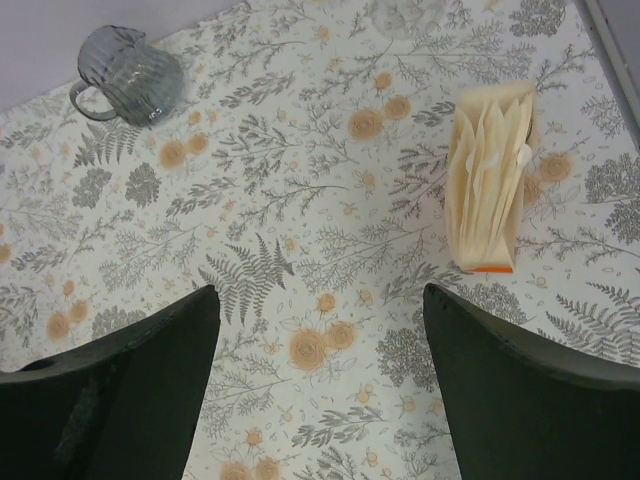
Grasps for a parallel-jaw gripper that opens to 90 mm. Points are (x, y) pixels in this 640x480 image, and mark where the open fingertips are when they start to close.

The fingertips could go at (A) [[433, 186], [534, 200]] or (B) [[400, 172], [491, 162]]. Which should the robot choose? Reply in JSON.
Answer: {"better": "A", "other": "finger_hits_object"}

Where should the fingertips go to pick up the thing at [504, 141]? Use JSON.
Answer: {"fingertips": [[432, 184], [536, 183]]}

